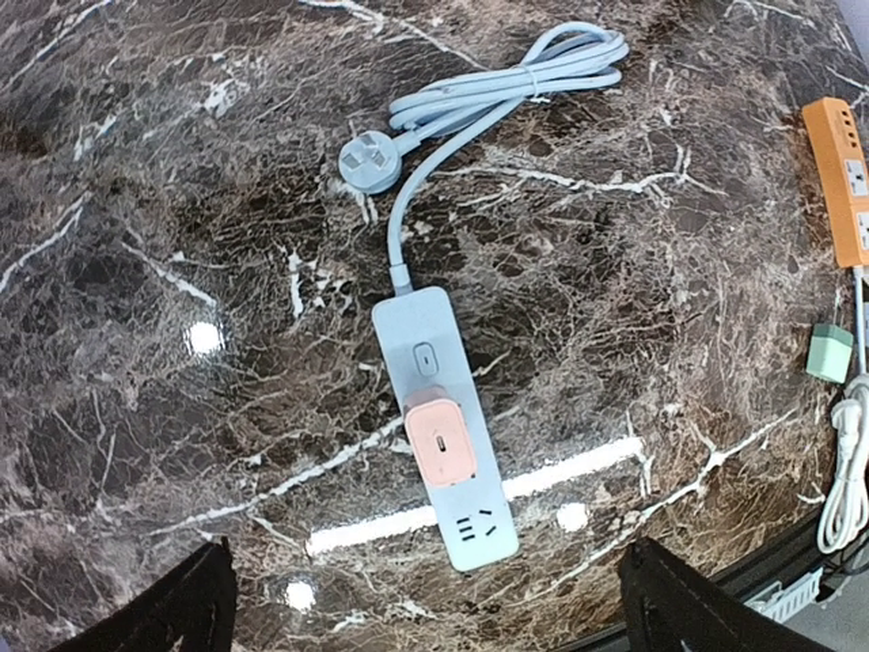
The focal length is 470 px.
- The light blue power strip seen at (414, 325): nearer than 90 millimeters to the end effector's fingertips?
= no
